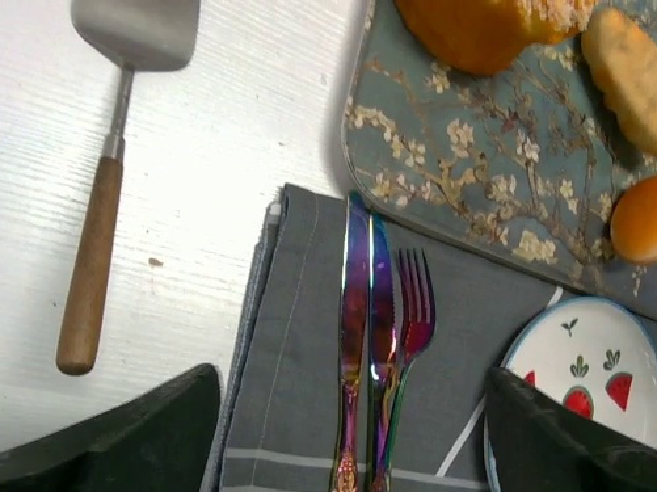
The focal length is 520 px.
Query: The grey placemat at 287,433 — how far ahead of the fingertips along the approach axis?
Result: Roughly 59 millimetres ahead of the tips.
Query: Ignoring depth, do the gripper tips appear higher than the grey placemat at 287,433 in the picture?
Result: Yes.
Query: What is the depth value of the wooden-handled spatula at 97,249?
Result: Depth: 215 millimetres.
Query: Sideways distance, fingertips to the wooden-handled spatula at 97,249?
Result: Estimate: 109 millimetres left.
